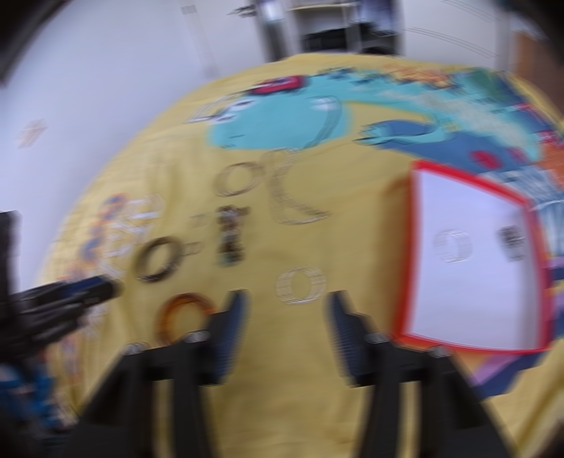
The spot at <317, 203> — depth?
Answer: around 0.263 m
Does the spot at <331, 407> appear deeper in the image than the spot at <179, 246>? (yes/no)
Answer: no
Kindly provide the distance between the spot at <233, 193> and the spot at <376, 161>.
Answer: around 0.215 m
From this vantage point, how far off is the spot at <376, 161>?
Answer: around 0.280 m
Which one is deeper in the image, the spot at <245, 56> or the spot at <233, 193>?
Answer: the spot at <245, 56>
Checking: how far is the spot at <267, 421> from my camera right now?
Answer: around 0.143 m
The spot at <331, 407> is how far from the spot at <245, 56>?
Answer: around 2.076 m
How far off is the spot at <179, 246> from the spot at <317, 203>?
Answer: around 0.195 m
